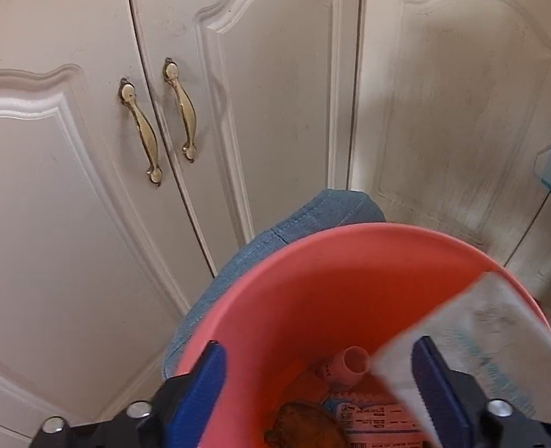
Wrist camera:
> Which one is more distant from the lens: pixel (378, 243) or pixel (545, 345)?
Pixel (378, 243)
> What's the depth of pixel (172, 201) in this frame, in m?
About 0.392 m
> need distance pixel (172, 201) to pixel (397, 193)
I need it in m.
About 0.502 m
> what depth is pixel (379, 305) at
I need it in m.
About 0.239 m
> What is the depth value of pixel (470, 88), in m?
About 0.435 m
> Depth of pixel (397, 193) from the viewer, in m?
About 0.691 m
